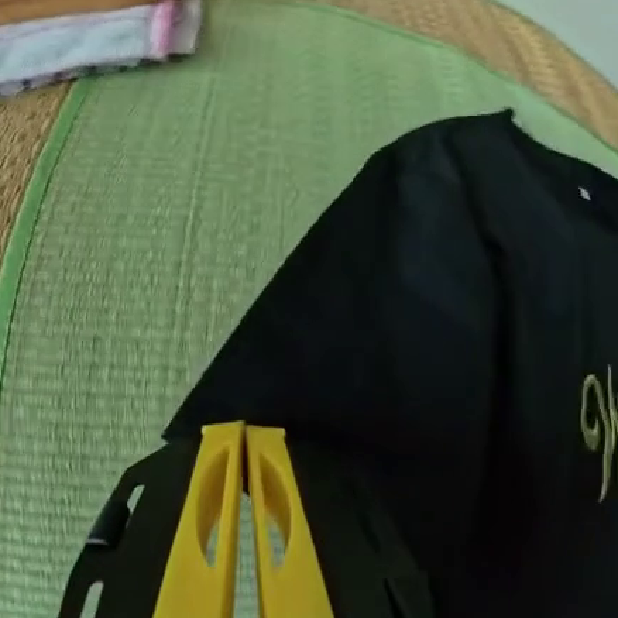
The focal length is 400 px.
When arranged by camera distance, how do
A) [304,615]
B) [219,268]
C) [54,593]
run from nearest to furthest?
1. [304,615]
2. [54,593]
3. [219,268]

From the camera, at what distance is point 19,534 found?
0.14m

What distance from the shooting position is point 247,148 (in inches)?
10.81

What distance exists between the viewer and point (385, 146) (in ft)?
1.03

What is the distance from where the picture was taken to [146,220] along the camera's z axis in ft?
0.76

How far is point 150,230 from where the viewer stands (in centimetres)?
22.9

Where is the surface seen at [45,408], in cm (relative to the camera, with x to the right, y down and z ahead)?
(-13.6, 4.4, 17.3)

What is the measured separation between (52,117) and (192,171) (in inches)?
4.71

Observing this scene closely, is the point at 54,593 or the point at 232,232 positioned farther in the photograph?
the point at 232,232

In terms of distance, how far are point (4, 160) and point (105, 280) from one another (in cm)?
13.2

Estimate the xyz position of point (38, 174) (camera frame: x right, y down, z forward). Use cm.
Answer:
(-16.8, -10.2, 22.5)

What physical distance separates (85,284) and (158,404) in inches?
3.23

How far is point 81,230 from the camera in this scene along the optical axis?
0.22 m

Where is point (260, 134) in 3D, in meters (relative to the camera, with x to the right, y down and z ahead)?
(-0.031, -0.127, 0.283)

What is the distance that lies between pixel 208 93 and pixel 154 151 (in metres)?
0.07

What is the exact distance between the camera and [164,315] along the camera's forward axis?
0.693ft

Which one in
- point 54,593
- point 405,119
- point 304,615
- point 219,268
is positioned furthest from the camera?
point 405,119

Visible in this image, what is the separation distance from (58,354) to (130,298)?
1.98 inches

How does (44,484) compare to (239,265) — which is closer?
(44,484)

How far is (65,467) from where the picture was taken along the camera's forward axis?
16.5cm

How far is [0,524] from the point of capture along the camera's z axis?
5.59 inches

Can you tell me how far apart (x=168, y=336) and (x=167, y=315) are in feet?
0.04

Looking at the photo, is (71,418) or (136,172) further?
(136,172)
